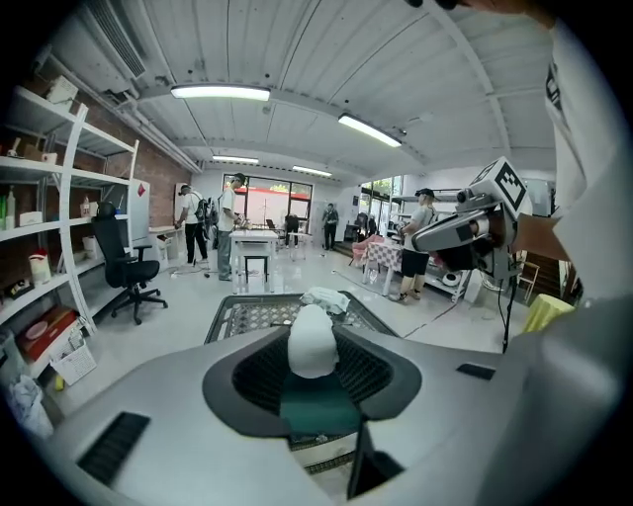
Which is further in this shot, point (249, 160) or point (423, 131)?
point (249, 160)

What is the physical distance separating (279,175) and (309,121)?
2.890 m

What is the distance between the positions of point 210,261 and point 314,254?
2.807 meters

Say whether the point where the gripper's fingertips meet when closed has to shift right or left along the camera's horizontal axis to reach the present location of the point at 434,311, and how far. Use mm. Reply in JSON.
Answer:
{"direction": "right", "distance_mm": 1689}

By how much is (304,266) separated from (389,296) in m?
1.901

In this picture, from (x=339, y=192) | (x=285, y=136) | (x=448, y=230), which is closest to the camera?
(x=448, y=230)

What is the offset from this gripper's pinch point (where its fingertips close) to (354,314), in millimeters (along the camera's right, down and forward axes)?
(170, 211, 484)

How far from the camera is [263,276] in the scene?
8.254 ft

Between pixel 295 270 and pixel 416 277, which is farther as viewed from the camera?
pixel 295 270

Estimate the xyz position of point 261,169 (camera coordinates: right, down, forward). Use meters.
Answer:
(-1.764, -2.899, 4.620)

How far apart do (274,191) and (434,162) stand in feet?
15.770

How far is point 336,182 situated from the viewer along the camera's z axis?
522.8 cm

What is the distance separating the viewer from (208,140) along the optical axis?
259.8cm

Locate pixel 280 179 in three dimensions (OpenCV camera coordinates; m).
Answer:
(-1.135, -2.603, 4.882)

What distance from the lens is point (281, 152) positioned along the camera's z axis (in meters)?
3.274

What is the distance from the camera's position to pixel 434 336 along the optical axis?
1196 millimetres

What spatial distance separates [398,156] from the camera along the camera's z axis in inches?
115.74

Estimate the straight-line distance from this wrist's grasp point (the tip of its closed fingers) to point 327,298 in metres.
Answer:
0.499

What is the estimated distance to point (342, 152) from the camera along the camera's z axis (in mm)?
3306

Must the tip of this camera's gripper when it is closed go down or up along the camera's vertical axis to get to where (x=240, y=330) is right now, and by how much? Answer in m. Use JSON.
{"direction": "down", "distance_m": 0.206}

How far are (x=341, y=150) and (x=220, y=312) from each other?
4022 millimetres

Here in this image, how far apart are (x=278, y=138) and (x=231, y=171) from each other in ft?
8.107

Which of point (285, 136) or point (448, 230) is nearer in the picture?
point (448, 230)

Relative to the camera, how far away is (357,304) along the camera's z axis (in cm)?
66.2

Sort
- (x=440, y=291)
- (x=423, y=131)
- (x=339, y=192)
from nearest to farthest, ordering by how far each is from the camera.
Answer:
(x=423, y=131) < (x=440, y=291) < (x=339, y=192)

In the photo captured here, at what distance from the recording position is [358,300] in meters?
0.684

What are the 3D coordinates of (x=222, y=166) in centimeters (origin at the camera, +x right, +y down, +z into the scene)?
(-306.4, -293.5, 417.3)
